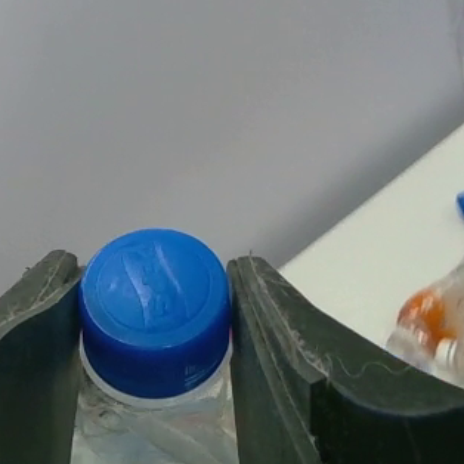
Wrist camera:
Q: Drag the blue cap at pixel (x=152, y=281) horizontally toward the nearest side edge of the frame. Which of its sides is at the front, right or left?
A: left
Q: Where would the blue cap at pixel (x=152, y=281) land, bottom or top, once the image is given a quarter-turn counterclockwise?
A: bottom
